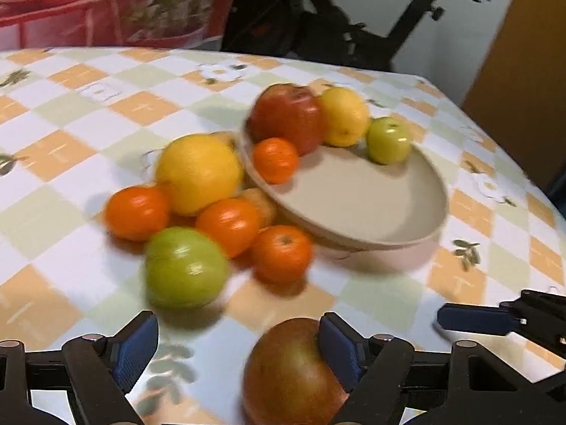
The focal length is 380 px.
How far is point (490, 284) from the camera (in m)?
0.28
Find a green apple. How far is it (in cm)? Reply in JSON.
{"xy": [185, 265], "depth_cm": 19.3}
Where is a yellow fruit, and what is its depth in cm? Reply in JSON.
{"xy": [199, 170], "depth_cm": 23.7}
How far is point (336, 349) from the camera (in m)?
0.12
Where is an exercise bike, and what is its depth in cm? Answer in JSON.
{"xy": [270, 19], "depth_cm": 124.6}
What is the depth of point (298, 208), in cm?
29.1
